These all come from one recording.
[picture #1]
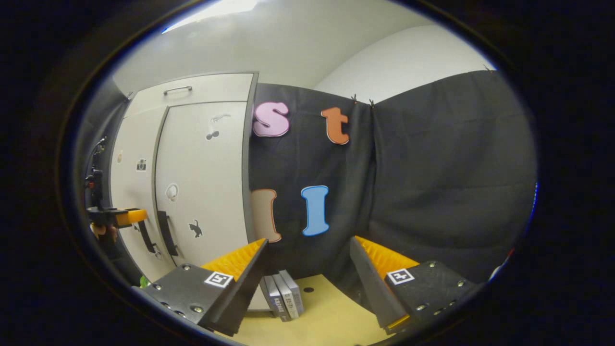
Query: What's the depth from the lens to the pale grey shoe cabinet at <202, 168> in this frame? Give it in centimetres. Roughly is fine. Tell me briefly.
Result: Looks like 32 cm.
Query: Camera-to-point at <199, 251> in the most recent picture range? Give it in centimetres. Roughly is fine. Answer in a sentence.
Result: The point at <199, 251> in the most recent picture sits about 29 cm away.
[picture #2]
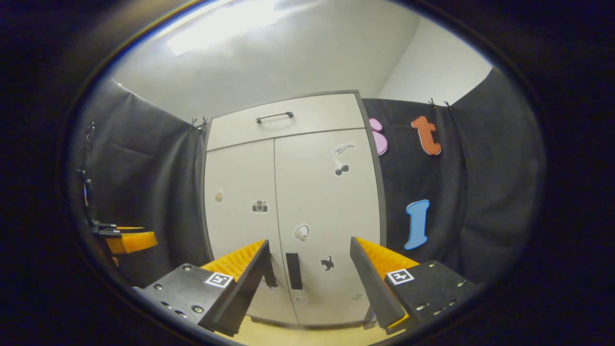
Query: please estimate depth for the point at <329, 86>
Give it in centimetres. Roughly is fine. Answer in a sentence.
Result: Its depth is about 208 cm.
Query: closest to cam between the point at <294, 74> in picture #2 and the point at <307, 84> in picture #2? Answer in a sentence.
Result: It looks like the point at <294, 74> in picture #2 is nearer.
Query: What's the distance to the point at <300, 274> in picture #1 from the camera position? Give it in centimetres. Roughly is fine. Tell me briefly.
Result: 76 cm, roughly.
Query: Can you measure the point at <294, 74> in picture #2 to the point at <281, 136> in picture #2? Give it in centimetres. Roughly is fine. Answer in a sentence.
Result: I get 199 cm.
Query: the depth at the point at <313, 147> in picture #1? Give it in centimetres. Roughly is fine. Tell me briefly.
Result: Somewhere near 81 cm.
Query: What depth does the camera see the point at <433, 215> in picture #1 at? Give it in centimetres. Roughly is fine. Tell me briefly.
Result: Roughly 55 cm from the viewpoint.
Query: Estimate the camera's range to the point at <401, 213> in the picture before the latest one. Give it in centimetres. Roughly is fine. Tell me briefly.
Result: 71 cm or so.
